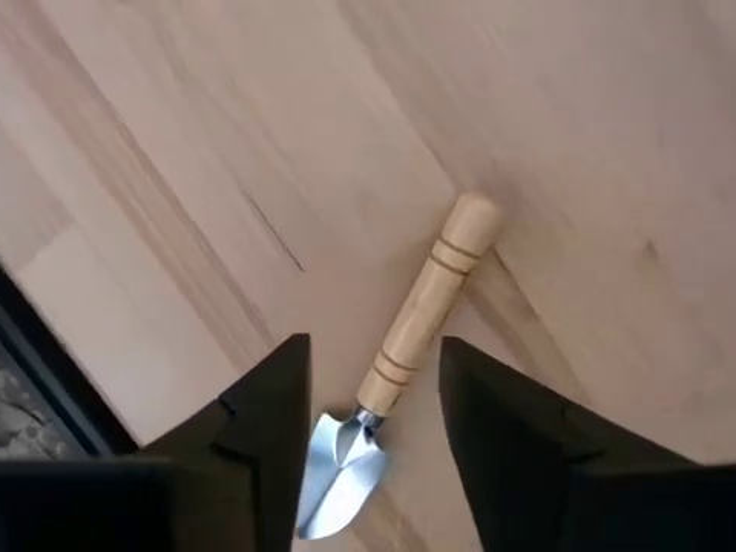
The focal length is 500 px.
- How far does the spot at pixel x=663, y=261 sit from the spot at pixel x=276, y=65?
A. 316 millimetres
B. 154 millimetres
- B.
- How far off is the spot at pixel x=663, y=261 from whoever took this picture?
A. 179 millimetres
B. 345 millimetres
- A.
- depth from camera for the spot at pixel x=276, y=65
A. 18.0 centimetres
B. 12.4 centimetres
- A.
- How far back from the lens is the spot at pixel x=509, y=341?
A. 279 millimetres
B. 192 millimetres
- B.
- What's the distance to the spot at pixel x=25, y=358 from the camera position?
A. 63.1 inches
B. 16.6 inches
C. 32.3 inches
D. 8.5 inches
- D.
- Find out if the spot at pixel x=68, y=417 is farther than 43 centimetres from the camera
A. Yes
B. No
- B.
